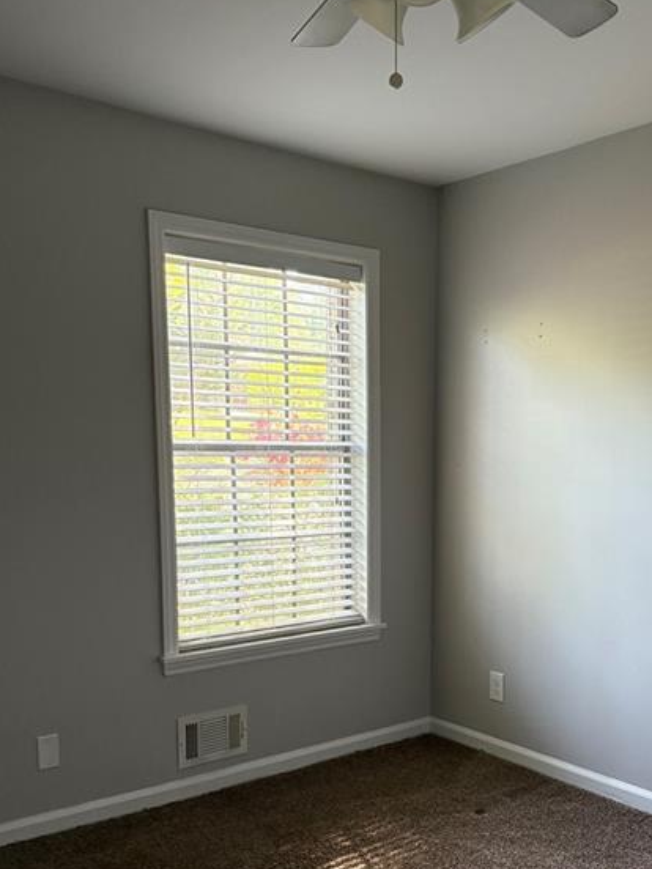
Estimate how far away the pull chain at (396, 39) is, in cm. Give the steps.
Opposite edges: (395, 0), (395, 90)
Actual span ≈ 14.8 cm
Span in pixels = 90 - 0 = 90 px
Focal length ≈ 910 px
Depth = focal length × actual span / span in pixels = 910 × 14.8 / 90 = 149.6 cm
